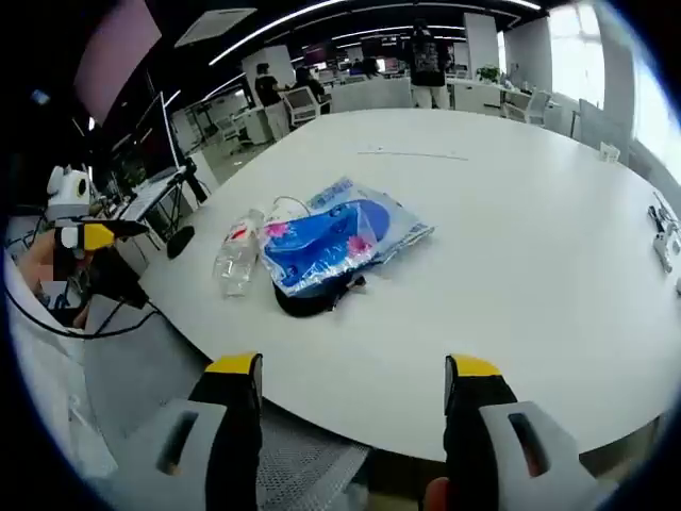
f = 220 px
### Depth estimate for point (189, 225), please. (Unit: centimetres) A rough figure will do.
52 centimetres.

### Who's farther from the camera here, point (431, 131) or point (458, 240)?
Point (431, 131).

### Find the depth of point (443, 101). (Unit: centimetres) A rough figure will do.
207 centimetres.

